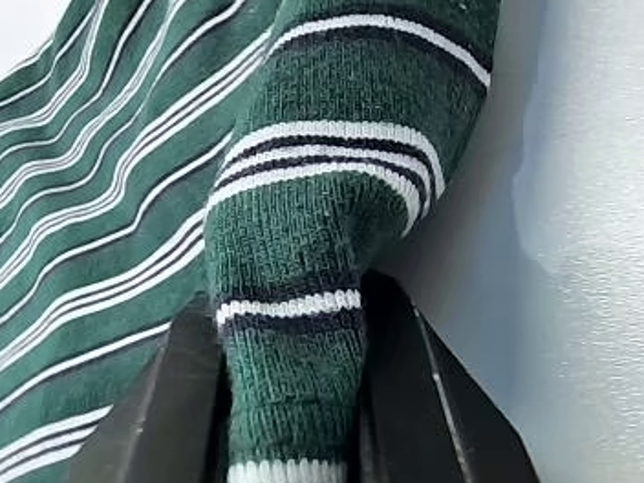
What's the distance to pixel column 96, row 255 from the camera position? 15.7 centimeters
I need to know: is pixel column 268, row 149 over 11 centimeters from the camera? no
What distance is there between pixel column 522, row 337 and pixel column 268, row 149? 5.1 centimeters
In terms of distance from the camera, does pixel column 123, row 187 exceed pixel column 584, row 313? yes
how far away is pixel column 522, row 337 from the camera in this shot 9.2 centimeters
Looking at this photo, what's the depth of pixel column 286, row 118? 7.8 centimeters
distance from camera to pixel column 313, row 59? 8.2 centimeters
